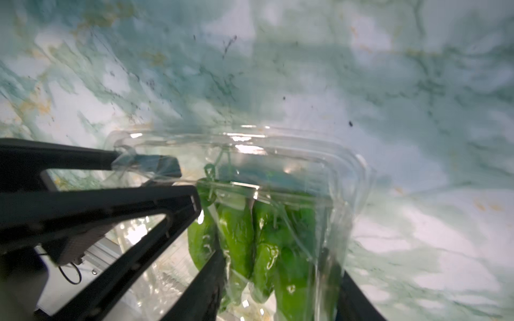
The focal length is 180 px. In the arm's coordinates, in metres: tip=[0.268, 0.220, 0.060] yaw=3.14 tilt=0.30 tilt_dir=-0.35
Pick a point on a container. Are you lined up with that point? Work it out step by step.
Container: pixel (282, 185)
Where the gripper would land: (284, 205)
Gap right in the picture ≈ -0.001 m
Gap up in the picture ≈ 0.018 m
Picture right, in the arm's axes = (cos(yaw), sin(yaw)) = (cos(3.14), sin(3.14)) = (-1.000, 0.002)
Picture up, in the arm's axes = (-sin(yaw), cos(yaw)) = (-0.002, -1.000)
Move = gap right × picture right + gap up × picture up = -0.001 × (-1.000, 0.002) + 0.018 × (-0.002, -1.000) = (0.001, -0.018) m
Target = tip + move = (0.268, 0.220) + (0.001, -0.018) = (0.269, 0.202) m
Distance to move = √(0.001² + (-0.018)²) = 0.018 m
Lined up (within 0.02 m)? 0.018 < 0.02, so yes
